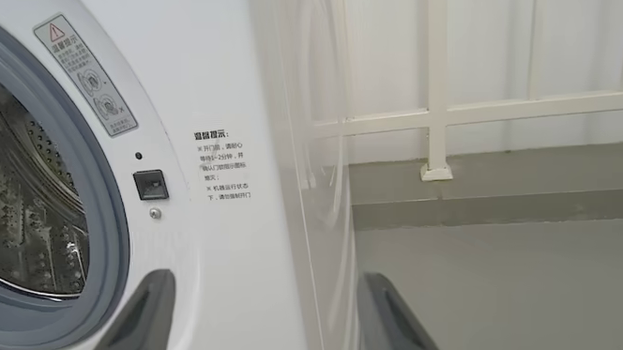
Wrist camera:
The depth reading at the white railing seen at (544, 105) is 1.03 m.
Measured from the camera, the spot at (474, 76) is 1.06 m away.
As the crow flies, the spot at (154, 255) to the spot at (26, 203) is 0.47 m.
